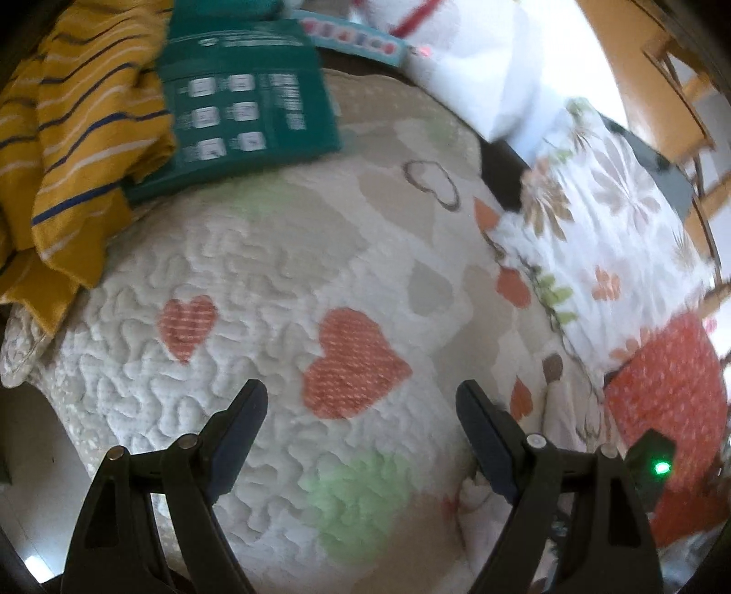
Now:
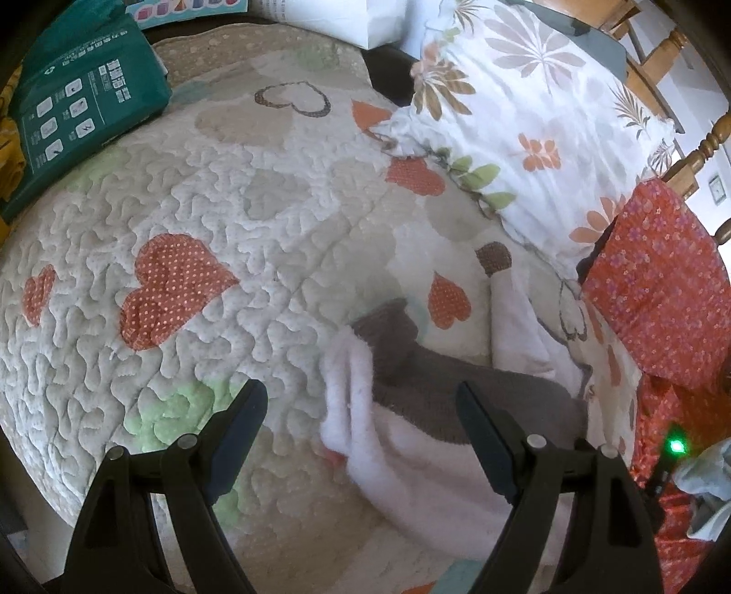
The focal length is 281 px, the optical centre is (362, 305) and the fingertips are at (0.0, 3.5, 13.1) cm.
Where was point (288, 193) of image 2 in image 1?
[438, 291]
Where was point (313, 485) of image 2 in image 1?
[431, 530]
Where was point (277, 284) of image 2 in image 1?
[432, 377]
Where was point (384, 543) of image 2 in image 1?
[455, 574]
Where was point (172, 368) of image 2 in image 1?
[357, 439]
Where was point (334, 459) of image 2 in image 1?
[447, 512]
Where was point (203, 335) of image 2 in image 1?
[385, 414]
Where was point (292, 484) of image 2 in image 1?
[418, 529]
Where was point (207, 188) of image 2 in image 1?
[378, 269]
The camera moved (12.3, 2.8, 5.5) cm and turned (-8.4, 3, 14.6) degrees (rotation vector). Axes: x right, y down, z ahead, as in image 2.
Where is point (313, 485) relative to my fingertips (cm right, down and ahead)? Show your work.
In image 1: (431, 530)
Lens distortion: too large to triangulate
Depth ≈ 15.1 cm
Right of the camera ≈ -3.1 cm
Down from the camera ≈ 11.5 cm
From the fingertips = (right, down, depth) − fingertips = (-3.1, 11.5, 15.1) − (0.0, 3.5, 13.1) = (-3.1, 8.0, 2.0) cm
Between the fingers? no
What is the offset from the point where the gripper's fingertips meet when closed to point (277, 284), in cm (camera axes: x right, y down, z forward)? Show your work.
In image 1: (432, 377)
Lens distortion: small
Corrected for the turn = (432, 377) rotated by (8.4, -3, -14.6) degrees = (426, 317)
Shift in x = 426 − 277 = 149 px
Pixels from centre = 426 − 362 = 64 px
Depth = (focal length × move right − pixels from centre × move ahead) / shift = (281 × 12.3 − 64 × 5.5) / 149 = (3456.3 − 352) / 149 = 3104.3 / 149 = 20.8 cm
Right of the camera ≈ -6.6 cm
Down from the camera ≈ -1.7 cm
From the fingertips = (right, down, depth) − fingertips = (-6.6, -1.7, 20.8) − (0.0, 3.5, 13.1) = (-6.6, -5.2, 7.7) cm
Between the fingers? no
